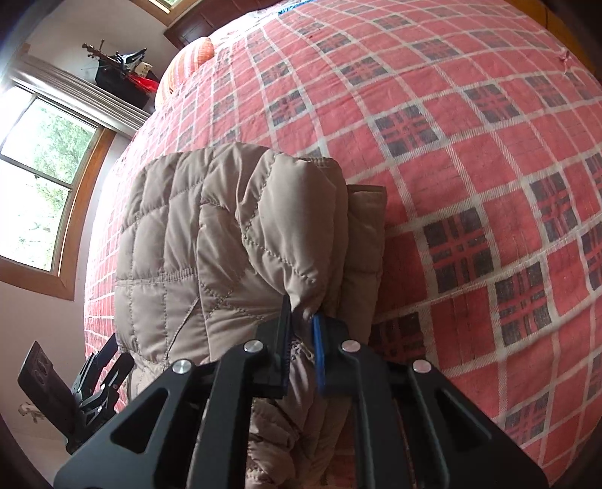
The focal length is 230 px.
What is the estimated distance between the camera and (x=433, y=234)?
0.11m

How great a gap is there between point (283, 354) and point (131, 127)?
226.2cm

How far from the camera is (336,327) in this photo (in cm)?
9.1

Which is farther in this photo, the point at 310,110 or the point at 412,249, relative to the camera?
the point at 310,110

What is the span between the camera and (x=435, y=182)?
111mm

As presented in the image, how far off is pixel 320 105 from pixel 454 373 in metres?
0.21

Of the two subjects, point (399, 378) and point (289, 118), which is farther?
point (289, 118)

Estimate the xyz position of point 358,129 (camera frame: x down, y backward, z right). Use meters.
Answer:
(-0.082, -0.143, 0.039)

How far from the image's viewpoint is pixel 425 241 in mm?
110

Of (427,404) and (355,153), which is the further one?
(355,153)

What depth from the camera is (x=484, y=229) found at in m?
0.09

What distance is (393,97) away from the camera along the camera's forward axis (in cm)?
13.2

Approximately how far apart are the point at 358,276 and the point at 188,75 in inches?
53.62

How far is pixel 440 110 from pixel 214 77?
37.6 cm

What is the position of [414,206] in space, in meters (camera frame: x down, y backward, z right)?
(-0.023, -0.116, 0.063)

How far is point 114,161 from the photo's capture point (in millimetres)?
1324

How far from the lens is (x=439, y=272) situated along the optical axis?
104mm

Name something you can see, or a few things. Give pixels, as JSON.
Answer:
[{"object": "jacket", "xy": [234, 233]}]
